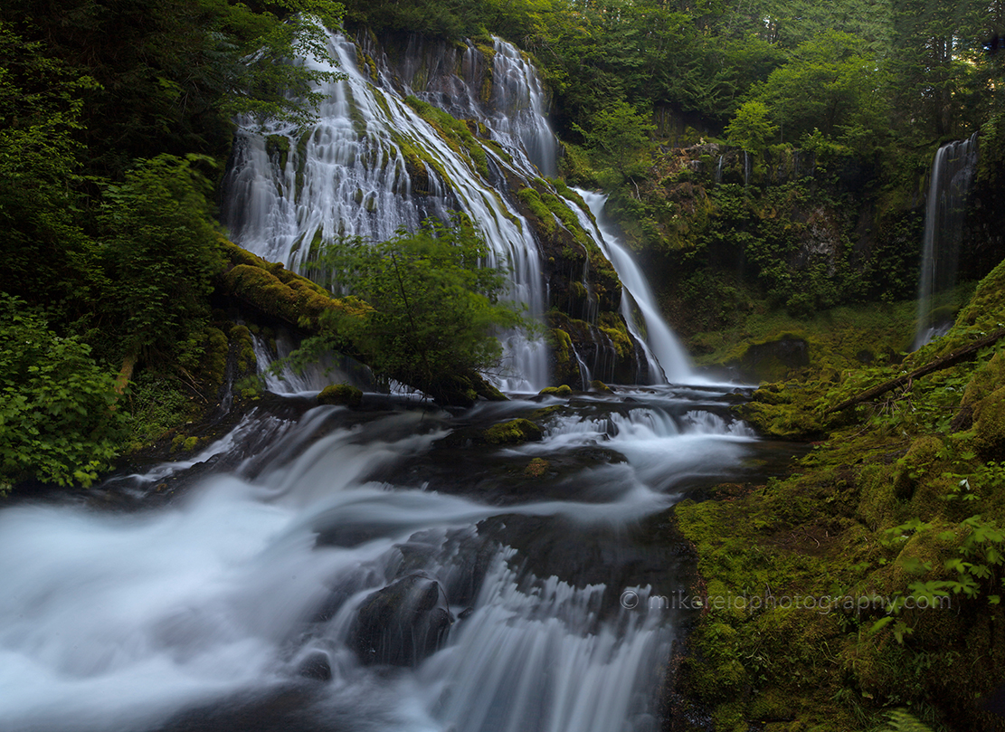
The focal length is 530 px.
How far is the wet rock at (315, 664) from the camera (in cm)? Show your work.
Edges: (297, 670), (331, 670)
Real span ≈ 23.8 cm
Span in pixels = 331 - 297 = 34 px
Distance = focal length × real span / span in pixels = 530 × 23.8 / 34 = 371.0 cm
